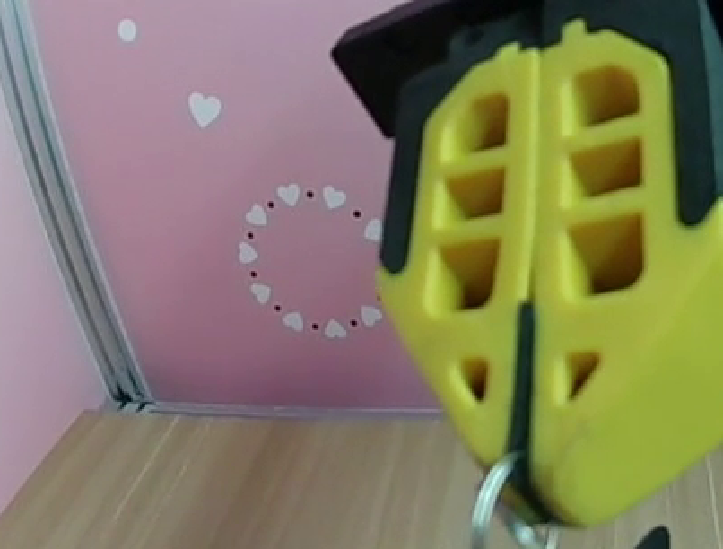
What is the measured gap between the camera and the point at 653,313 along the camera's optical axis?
0.270 feet

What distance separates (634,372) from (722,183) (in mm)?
26

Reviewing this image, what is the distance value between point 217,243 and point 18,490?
353 millimetres

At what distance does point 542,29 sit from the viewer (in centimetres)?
11.6

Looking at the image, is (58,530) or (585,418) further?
(58,530)

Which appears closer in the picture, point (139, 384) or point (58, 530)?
point (58, 530)

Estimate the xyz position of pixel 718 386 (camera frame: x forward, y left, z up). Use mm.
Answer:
(85, -44, -14)

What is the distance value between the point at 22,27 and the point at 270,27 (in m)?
0.306

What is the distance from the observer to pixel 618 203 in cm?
9.2

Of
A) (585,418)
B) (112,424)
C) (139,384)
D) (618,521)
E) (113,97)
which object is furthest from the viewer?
(139,384)

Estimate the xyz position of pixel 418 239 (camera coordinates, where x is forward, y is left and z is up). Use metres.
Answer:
(0.113, -0.009, 0.005)

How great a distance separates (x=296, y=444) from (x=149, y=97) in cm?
37.2

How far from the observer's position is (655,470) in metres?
0.087

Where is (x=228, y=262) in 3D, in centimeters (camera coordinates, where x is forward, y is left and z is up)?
(78.7, 14.0, 1.2)

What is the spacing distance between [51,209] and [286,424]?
365mm

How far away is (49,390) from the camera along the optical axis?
2.626ft

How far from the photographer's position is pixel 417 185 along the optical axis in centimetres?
11.8

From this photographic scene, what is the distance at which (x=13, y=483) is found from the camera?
721 mm

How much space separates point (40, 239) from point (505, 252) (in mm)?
808

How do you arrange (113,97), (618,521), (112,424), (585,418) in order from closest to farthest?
(585,418) < (618,521) < (113,97) < (112,424)

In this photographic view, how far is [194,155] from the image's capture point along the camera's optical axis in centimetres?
74.2

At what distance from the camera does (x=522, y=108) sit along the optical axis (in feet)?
0.360

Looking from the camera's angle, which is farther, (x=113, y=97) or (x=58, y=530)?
(x=113, y=97)
